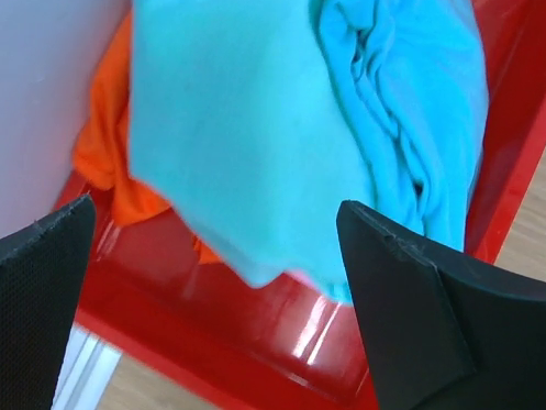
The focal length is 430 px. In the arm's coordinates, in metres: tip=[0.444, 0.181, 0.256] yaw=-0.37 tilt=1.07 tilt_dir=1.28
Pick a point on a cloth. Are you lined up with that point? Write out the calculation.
Cloth: at (415, 106)
Where the gripper would land if lowered straight down: (240, 217)
Gap right in the image ≈ 0.107 m
Gap up in the image ≈ 0.070 m
Image right, in the arm's axes = (cos(yaw), sin(yaw)) = (cos(-0.37), sin(-0.37)) = (0.932, -0.362)
Image up, in the arm's axes = (-sin(yaw), cos(yaw)) = (0.362, 0.932)
Move = gap right × image right + gap up × image up = 0.107 × (0.932, -0.362) + 0.070 × (0.362, 0.932) = (0.125, 0.027) m
Goal = tip + move = (0.444, 0.181) + (0.125, 0.027) = (0.569, 0.208) m
Distance to move = √(0.125² + 0.027²) = 0.128 m
Lined up (within 0.02 m)? 0.128 ≥ 0.02, so no
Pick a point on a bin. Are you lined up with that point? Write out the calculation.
Bin: at (276, 350)
Where the gripper would land if lowered straight down: (240, 217)
Gap right in the image ≈ 0.016 m
Gap up in the image ≈ -0.104 m
Image right, in the arm's axes = (cos(yaw), sin(yaw)) = (cos(-0.37), sin(-0.37)) = (0.932, -0.362)
Image up, in the arm's axes = (-sin(yaw), cos(yaw)) = (0.362, 0.932)
Move = gap right × image right + gap up × image up = 0.016 × (0.932, -0.362) + (-0.104) × (0.362, 0.932) = (-0.023, -0.103) m
Goal = tip + move = (0.444, 0.181) + (-0.023, -0.103) = (0.421, 0.078) m
Distance to move = √((-0.023)² + (-0.103)²) = 0.106 m
Lined up (within 0.02 m)? 0.106 ≥ 0.02, so no
